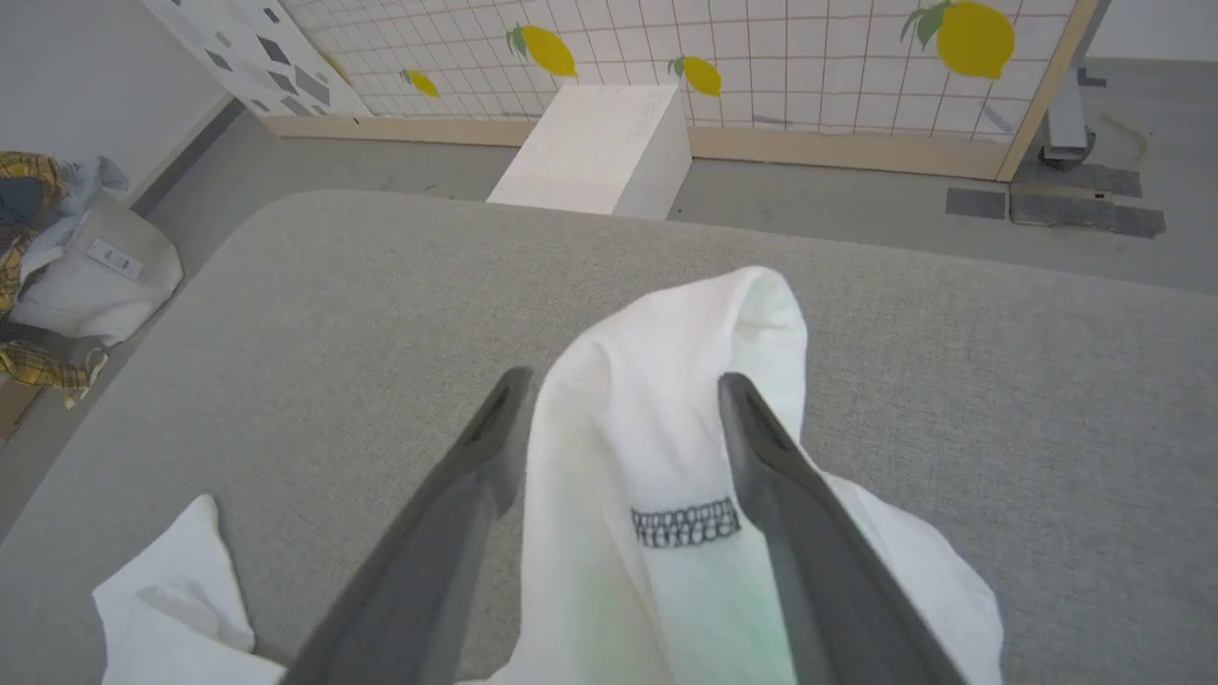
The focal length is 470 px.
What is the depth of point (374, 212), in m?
0.403
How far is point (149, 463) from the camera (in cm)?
31.9
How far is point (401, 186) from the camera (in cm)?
108.6
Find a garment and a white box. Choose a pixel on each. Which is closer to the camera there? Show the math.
Garment: at (644, 369), depth: about 11.1 cm
White box: at (602, 160), depth: about 69.1 cm
Comparison: 11.1 < 69.1
Answer: garment
